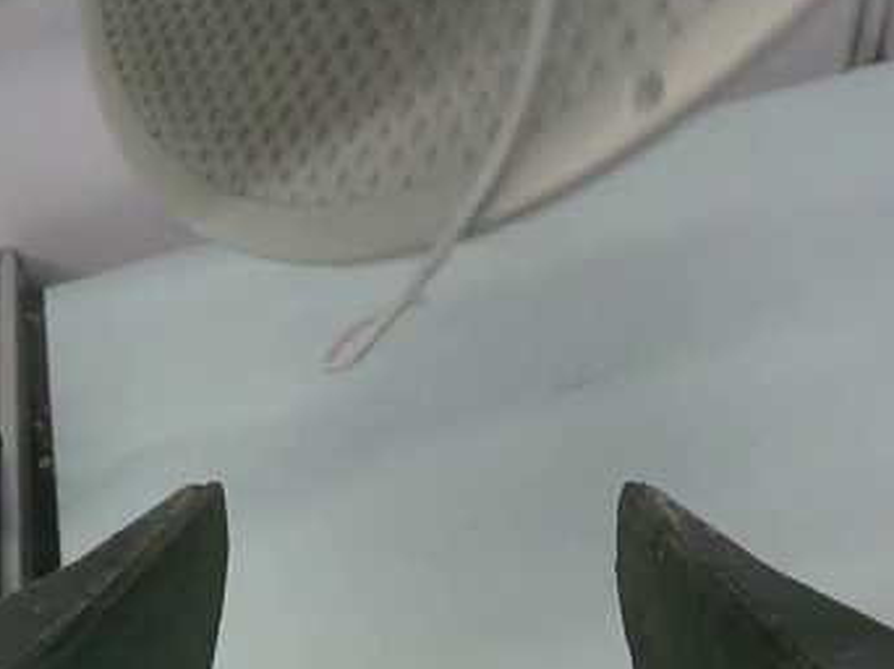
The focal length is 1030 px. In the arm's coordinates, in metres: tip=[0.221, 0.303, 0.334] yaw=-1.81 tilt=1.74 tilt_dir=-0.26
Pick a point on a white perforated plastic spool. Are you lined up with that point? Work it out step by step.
White perforated plastic spool: at (307, 24)
Spot straight below the gripper: below the image
Offset right in the image ≈ -0.010 m
Offset up in the image ≈ 0.051 m
Image right, in the arm's axes = (cos(yaw), sin(yaw)) = (cos(-1.81), sin(-1.81)) = (-0.237, -0.972)
Image up, in the arm's axes = (-sin(yaw), cos(yaw)) = (0.972, -0.237)
Move = offset right · image right + offset up · image up = -0.010 · (-0.237, -0.972) + 0.051 · (0.972, -0.237) = (0.052, -0.002) m
New position = tip + move = (0.221, 0.303) + (0.052, -0.002) = (0.273, 0.301) m
Length of the move = √(0.052² + (-0.002)²) = 0.052 m
Lined up (within 0.02 m)? 0.052 ≥ 0.02, so no
